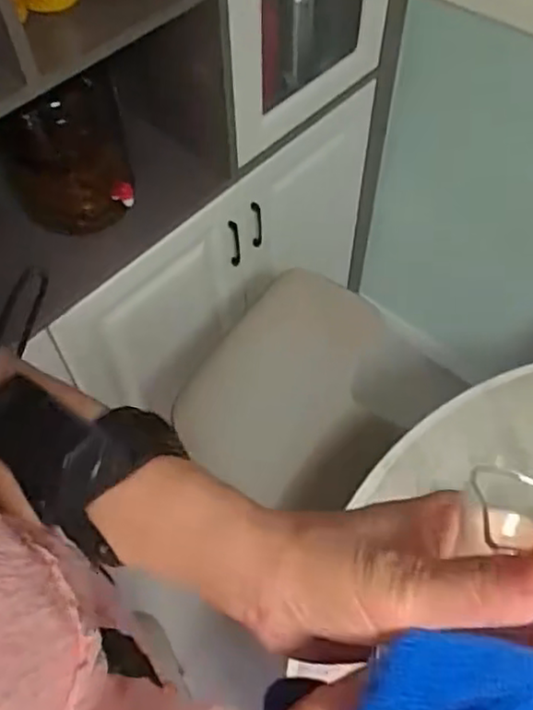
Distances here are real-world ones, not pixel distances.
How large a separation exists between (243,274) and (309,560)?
3.510 feet

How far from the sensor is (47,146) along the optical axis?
879 mm

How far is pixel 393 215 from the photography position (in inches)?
63.19

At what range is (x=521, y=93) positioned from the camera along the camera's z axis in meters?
1.222

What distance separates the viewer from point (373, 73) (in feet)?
3.858

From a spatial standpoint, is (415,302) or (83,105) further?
(415,302)

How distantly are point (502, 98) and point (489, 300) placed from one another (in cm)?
54.1

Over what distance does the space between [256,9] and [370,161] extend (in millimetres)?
494

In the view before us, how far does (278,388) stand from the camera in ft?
3.905

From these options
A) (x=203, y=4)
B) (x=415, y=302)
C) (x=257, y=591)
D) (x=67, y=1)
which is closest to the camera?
(x=257, y=591)

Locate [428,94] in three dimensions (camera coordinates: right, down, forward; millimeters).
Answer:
(335, -544, 1298)

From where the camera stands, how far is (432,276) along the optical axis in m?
1.706

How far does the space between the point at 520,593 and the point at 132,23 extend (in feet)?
2.511

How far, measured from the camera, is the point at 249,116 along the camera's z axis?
3.399 feet

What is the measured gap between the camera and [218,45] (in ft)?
2.884

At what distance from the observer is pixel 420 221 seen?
159.2cm

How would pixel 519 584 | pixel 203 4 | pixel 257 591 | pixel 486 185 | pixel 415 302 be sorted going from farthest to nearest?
pixel 415 302
pixel 486 185
pixel 203 4
pixel 257 591
pixel 519 584

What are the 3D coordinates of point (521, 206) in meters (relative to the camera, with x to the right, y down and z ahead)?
(0.567, -0.338, 1.439)

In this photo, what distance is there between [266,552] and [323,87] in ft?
3.395

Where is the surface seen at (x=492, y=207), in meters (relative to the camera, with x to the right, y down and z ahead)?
(0.519, -0.346, 1.480)

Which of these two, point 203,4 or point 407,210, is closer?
point 203,4

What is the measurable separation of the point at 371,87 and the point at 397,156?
304 millimetres

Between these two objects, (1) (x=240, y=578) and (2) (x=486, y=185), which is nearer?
(1) (x=240, y=578)
